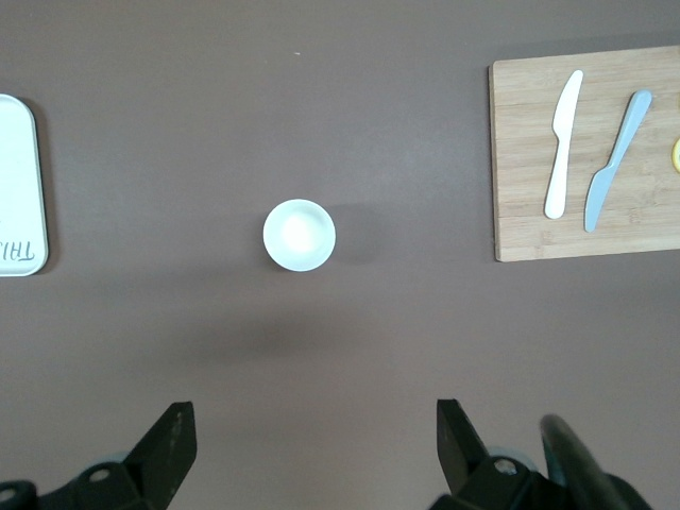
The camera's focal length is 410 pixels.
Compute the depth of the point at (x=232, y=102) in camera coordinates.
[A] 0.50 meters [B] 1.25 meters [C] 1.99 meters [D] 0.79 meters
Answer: [A]
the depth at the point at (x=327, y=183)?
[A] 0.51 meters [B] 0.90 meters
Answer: [A]
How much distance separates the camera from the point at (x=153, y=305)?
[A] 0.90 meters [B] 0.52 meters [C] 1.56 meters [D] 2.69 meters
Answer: [B]
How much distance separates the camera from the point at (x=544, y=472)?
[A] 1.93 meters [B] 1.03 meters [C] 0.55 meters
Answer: [C]
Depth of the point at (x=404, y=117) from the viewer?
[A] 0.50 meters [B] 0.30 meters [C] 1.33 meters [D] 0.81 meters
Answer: [A]
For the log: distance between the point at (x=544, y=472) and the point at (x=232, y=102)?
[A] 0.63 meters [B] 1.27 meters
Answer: [A]
